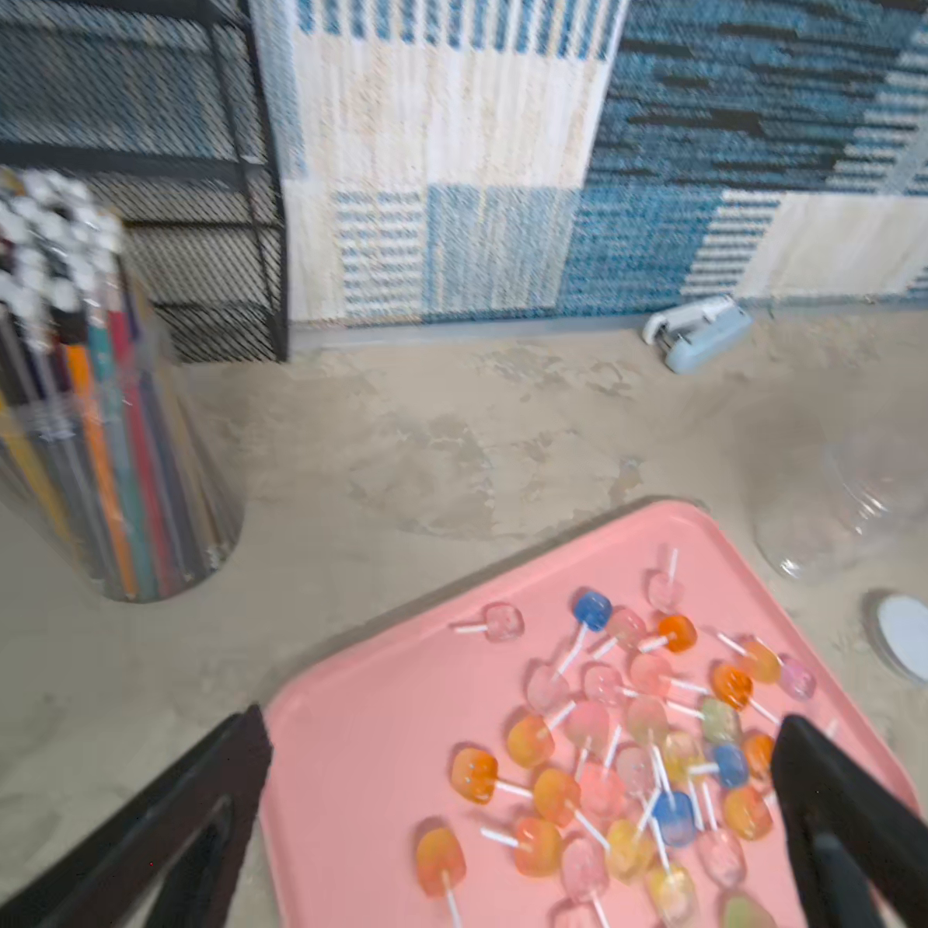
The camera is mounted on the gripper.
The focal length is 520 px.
Prompt: Would cropping away the right half of the photo leave the white lid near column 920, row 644 in it?
Response: No.

Prompt: Would a gripper entering from the right border of the photo reach the white lid sooner than one entering from the left border?
Response: Yes.

